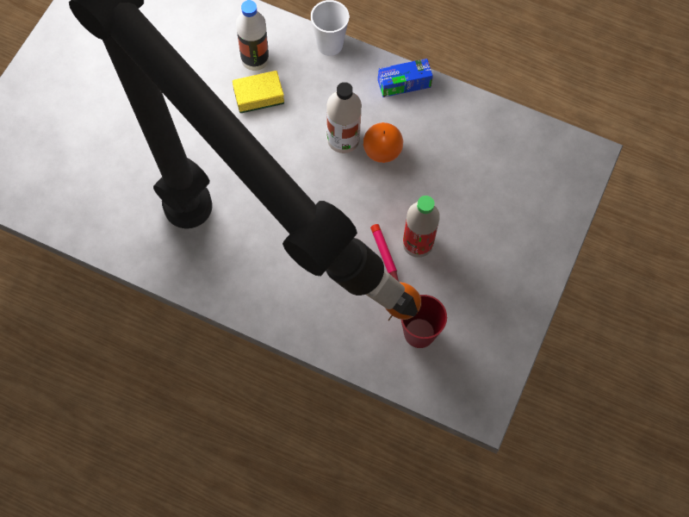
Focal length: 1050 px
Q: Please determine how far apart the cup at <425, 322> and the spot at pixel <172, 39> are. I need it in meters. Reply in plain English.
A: Just about 0.80 metres.
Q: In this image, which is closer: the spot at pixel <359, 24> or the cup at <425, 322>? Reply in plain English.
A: The closer one is the cup at <425, 322>.
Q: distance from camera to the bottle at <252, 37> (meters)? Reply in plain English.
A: About 2.04 metres from the camera.
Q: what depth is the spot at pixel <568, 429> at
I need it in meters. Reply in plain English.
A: 2.69 metres from the camera.
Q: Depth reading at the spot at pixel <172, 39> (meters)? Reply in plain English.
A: Approximately 2.18 metres.
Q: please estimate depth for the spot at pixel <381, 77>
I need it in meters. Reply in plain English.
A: 2.10 metres.
